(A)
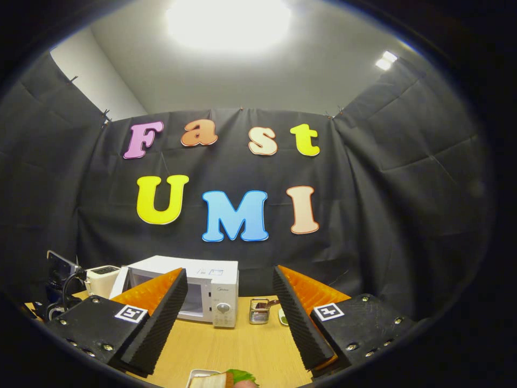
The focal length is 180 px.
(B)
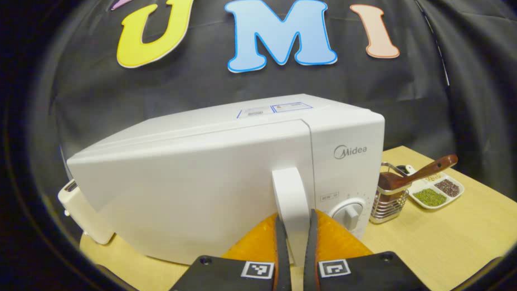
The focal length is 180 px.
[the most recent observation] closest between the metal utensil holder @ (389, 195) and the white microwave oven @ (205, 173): The white microwave oven.
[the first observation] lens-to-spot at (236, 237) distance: 863 millimetres.
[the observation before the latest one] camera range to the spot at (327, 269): 853 millimetres.
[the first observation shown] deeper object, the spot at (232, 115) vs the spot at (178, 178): The spot at (232, 115).
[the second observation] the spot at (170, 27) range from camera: 404 millimetres.
